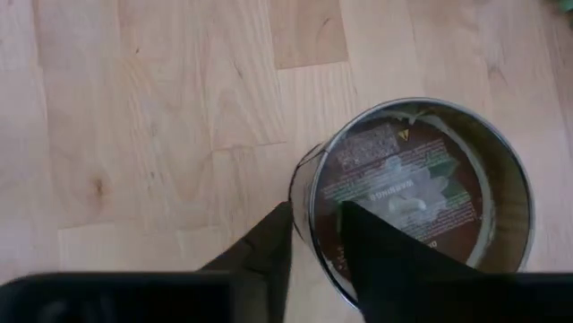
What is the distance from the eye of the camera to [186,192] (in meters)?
0.172

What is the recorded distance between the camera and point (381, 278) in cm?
6.9

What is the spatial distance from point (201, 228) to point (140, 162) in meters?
0.054

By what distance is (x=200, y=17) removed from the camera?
0.598 feet

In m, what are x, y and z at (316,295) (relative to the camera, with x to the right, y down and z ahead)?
(0.018, 0.079, 0.172)

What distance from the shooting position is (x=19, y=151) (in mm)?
168

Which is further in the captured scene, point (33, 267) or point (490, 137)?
point (33, 267)

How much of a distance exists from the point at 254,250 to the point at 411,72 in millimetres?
170

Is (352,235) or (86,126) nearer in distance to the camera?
(352,235)

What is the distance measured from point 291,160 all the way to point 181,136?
6.8 cm

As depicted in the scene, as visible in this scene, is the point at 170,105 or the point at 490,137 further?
the point at 170,105

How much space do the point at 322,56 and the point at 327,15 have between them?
2.8 centimetres

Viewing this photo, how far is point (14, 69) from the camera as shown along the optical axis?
6.77 inches

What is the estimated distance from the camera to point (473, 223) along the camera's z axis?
10.3 centimetres

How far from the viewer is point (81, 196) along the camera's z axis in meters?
0.168

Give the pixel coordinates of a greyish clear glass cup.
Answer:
(416,194)

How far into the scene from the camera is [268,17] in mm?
185

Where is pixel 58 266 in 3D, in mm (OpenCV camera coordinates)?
(-131, 60, 164)
